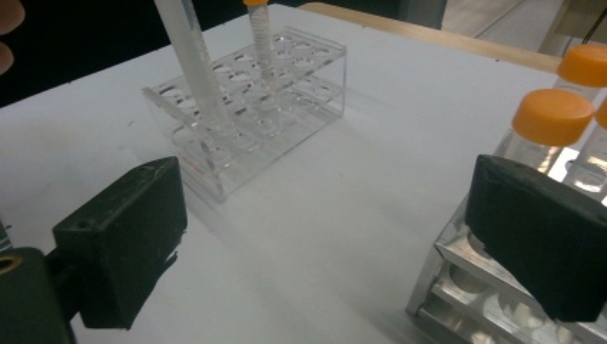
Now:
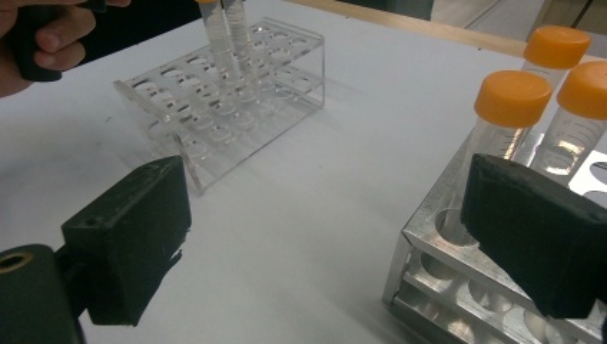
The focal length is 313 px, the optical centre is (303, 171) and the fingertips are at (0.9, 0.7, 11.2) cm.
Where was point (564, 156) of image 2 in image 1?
[597, 174]
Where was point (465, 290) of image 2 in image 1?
[495, 304]
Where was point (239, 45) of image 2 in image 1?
[263, 54]
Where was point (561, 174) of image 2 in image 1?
[594, 191]
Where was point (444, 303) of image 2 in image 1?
[471, 315]
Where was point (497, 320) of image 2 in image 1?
[527, 335]
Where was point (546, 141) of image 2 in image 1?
[580, 158]
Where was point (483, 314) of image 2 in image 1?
[512, 328]
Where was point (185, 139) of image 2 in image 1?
[209, 146]
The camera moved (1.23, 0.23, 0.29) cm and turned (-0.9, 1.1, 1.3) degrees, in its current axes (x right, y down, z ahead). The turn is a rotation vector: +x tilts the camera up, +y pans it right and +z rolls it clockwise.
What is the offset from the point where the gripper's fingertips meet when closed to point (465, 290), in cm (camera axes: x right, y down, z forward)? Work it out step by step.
Same point in image 1: (495, 304)
Lens distortion: small
With the camera's turn undone = (495, 304) rotated by (0.9, -1.1, -1.3) degrees = (488, 293)
Shift in x = 488 - 465 = 23 px
Pixels from centre = 488 - 303 = 185 px
Depth = (focal length · move right - pixels from centre · move ahead) / shift = (313 · 1.23 - 185 · 0.29) / 23 = (384.99 - 53.65) / 23 = 331.34 / 23 = 14.4 cm
Right of the camera = (x - centre x) · depth / focal length = (465 - 303) · 14.4 / 313 = 7.5 cm
Down from the camera = (y - centre y) · depth / focal length = (290 - 171) · 14.4 / 313 = 5.5 cm
Offset = (right, down, depth) - fingertips = (7.5, 5.5, 14.4) - (0.9, 0.7, 11.2) = (6.6, 4.8, 3.2) cm
Between the fingers? no
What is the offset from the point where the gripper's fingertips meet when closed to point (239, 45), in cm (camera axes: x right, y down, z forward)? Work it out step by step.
Same point in image 1: (263, 54)
Lens distortion: small
With the camera's turn undone = (263, 54) rotated by (0.9, -1.1, -1.3) degrees = (254, 49)
Shift in x = 254 - 239 = 15 px
Pixels from centre = 254 - 303 = -49 px
Depth = (focal length · move right - pixels from centre · move ahead) / shift = (313 · 1.23 - (-49) · 0.29) / 15 = (384.99 - (-14.21)) / 15 = 399.2 / 15 = 26.6 cm
Right of the camera = (x - centre x) · depth / focal length = (239 - 303) · 26.6 / 313 = -5.4 cm
Down from the camera = (y - centre y) · depth / focal length = (45 - 171) · 26.6 / 313 = -10.7 cm
Offset = (right, down, depth) - fingertips = (-5.4, -10.7, 26.6) - (0.9, 0.7, 11.2) = (-6.3, -11.4, 15.4) cm
Between the fingers? no
